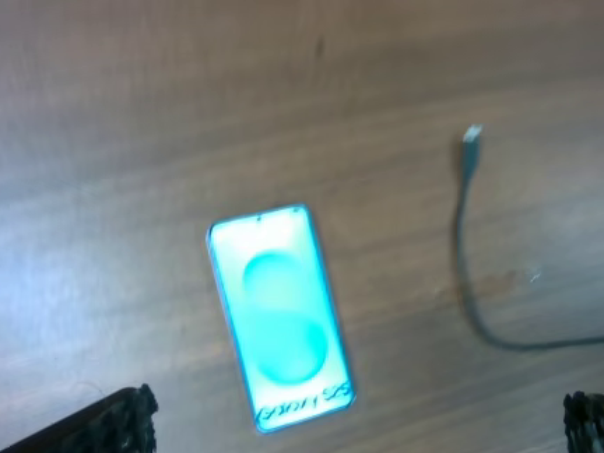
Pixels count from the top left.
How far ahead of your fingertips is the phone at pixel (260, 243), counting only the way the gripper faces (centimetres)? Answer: 21.0
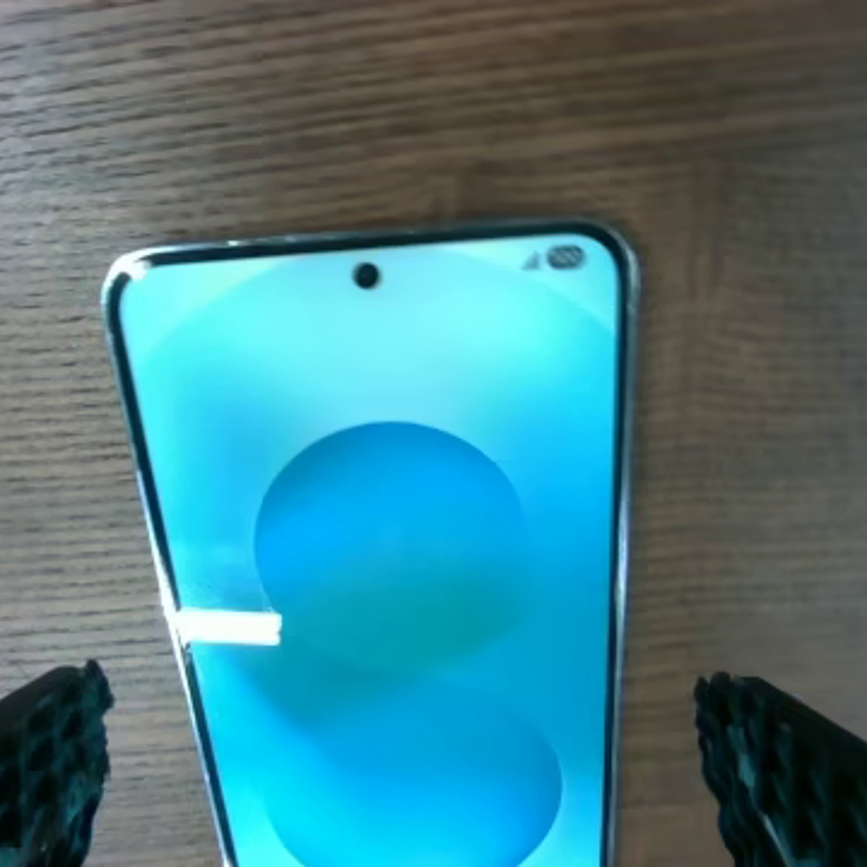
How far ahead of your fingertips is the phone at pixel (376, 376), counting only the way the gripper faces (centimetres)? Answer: 3.3
